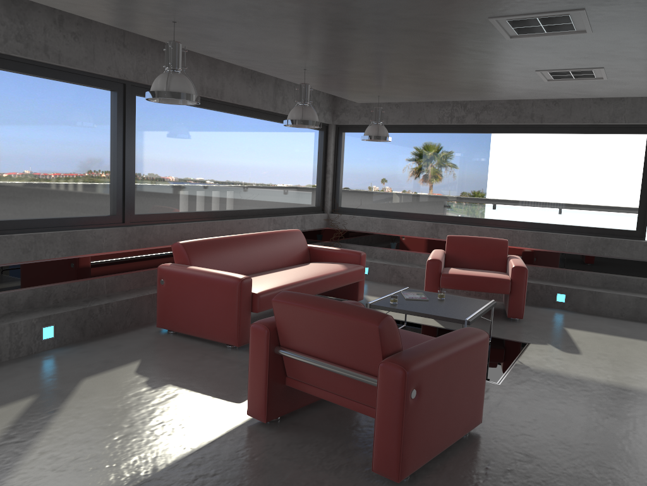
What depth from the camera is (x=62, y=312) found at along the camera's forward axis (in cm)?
490

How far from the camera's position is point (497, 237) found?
815 cm

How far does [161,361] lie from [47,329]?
1.05 metres

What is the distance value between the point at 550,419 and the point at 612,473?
2.34 feet

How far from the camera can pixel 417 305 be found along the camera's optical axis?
5299mm

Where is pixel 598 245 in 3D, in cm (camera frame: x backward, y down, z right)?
(-751, 3, 368)

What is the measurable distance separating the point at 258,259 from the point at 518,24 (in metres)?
3.74

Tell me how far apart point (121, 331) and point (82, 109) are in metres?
2.17

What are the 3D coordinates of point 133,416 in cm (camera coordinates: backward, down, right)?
(-362, 112, -123)

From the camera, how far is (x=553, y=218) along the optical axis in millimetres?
7935

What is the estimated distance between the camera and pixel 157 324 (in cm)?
549

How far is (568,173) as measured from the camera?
7795 millimetres

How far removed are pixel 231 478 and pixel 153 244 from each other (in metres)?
3.72

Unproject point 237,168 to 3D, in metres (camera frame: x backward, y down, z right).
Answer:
(-7.54, -1.00, -1.15)

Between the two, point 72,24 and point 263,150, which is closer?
point 72,24

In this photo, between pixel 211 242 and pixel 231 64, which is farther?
pixel 231 64

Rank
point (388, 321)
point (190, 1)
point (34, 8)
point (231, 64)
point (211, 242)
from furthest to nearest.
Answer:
1. point (231, 64)
2. point (211, 242)
3. point (34, 8)
4. point (190, 1)
5. point (388, 321)

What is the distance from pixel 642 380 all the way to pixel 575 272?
3.07 m

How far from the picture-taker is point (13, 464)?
2971 mm

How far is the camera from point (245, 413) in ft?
12.3

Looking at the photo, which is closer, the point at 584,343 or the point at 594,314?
the point at 584,343

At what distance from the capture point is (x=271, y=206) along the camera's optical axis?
831 centimetres

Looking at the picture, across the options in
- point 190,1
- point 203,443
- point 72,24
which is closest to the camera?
point 203,443
